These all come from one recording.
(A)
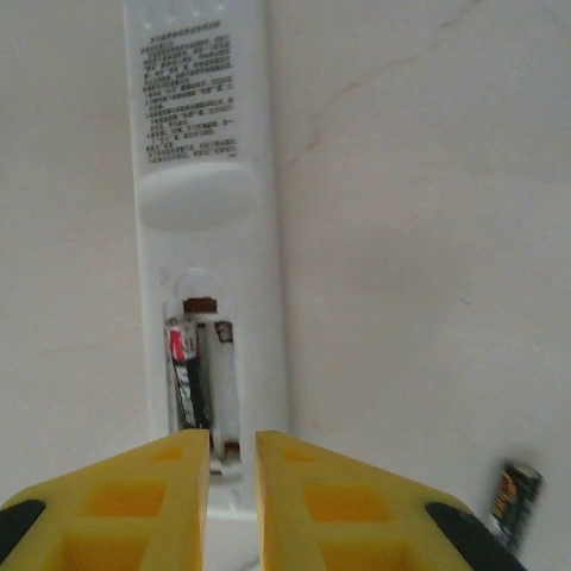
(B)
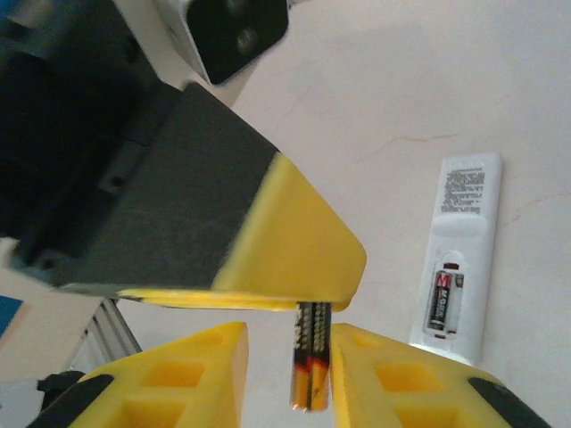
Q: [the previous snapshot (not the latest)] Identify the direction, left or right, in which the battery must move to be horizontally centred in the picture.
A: left
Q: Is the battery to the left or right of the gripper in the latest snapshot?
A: right
